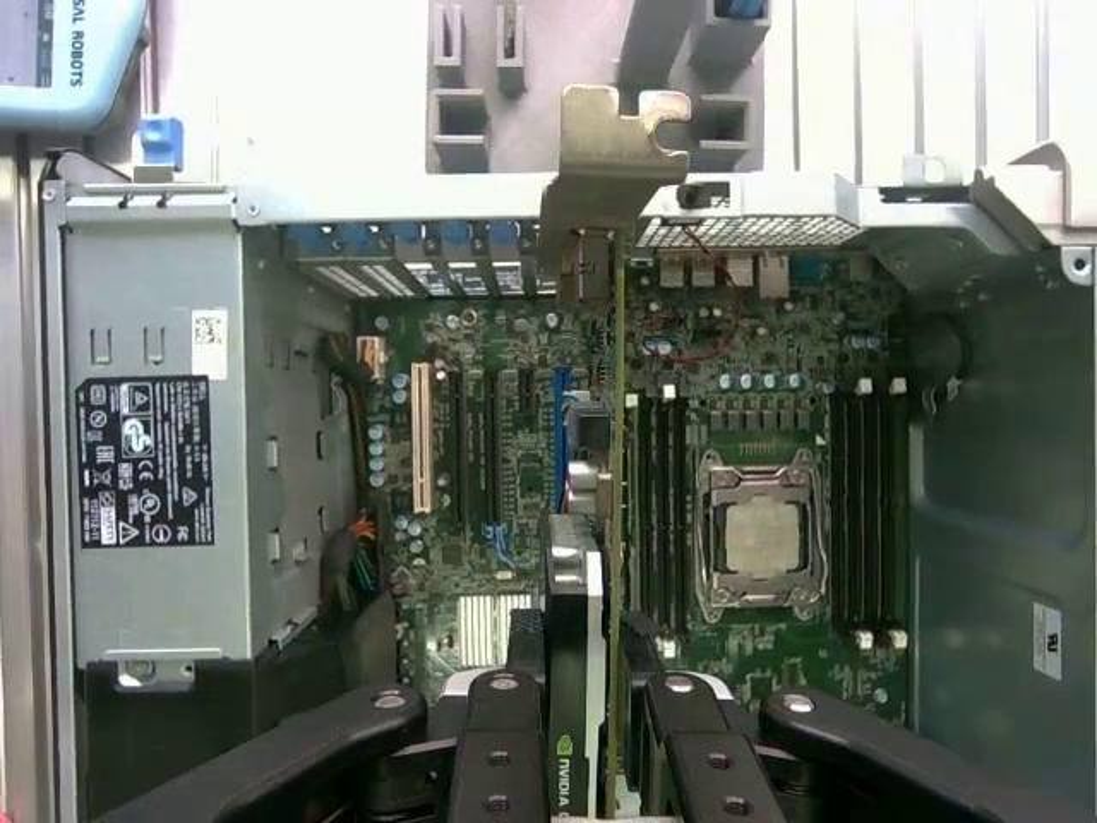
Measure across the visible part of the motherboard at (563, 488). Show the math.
Actual size ~ 31.9 cm
Edges: (370, 490), (906, 487)
Size in pixels = sqrt((906 - 370)**2 + (490 - 487)**2) = 536 px
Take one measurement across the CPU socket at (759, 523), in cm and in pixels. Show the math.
Actual size ~ 8.2 cm
Edges: (757, 467), (762, 606)
Size in pixels = sqrt((762 - 757)**2 + (606 - 467)**2) = 139 px
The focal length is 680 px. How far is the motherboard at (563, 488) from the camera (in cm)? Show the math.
Distance = focal length * actual size / size in pixels = 680 * 31.9 / 536 = 40.5 cm
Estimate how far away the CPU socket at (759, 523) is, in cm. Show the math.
Distance = focal length * actual size / size in pixels = 680 * 8.2 / 139 = 40.1 cm
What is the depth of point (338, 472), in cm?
36.8
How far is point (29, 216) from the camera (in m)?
0.399
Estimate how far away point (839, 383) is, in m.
0.401
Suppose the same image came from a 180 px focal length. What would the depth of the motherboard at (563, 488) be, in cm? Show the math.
Distance = focal length * actual size / size in pixels = 180 * 31.9 / 536 = 10.7 cm
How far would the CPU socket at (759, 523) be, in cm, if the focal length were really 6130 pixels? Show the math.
Distance = focal length * actual size / size in pixels = 6130 * 8.2 / 139 = 361.6 cm
